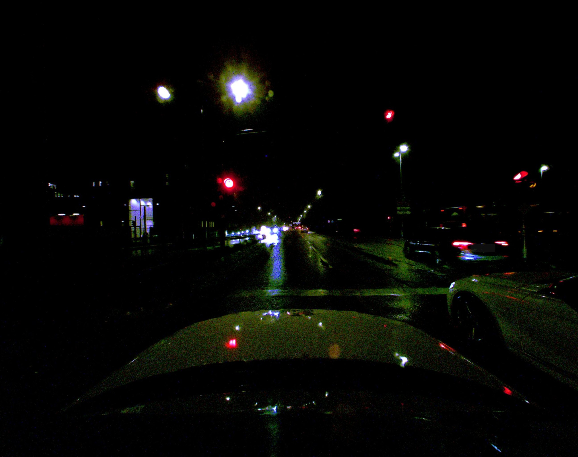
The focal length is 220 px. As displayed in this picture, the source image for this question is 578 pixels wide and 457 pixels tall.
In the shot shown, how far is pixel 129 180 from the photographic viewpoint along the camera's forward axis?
140 ft

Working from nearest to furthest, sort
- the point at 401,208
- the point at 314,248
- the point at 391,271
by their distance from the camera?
the point at 391,271
the point at 314,248
the point at 401,208

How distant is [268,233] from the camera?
50084mm

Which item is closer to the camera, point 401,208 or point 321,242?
point 321,242

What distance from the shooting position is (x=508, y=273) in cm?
266

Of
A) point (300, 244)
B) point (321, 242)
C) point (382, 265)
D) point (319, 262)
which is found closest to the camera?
point (382, 265)

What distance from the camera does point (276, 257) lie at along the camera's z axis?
440 inches

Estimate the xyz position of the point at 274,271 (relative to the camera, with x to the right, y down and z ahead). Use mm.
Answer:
(-635, 1545, 7565)

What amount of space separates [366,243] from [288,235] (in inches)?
987

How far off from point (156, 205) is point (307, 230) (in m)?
36.8

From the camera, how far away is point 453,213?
20.1 metres

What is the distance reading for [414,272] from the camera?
282 inches

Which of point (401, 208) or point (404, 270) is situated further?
point (401, 208)

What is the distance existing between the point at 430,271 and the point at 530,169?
68973 millimetres

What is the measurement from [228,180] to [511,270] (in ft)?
28.1

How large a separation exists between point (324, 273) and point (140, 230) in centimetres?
3736

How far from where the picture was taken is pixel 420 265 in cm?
813

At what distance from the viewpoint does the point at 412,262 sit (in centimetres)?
897

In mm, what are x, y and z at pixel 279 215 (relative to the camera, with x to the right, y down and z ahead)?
(-2627, -2281, 42414)

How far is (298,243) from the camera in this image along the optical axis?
2036 cm

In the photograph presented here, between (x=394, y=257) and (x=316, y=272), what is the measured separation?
5.26 metres

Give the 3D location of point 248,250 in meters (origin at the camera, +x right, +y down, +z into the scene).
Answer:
(-2.52, 1.32, 12.14)

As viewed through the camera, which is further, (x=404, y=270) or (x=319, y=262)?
(x=319, y=262)
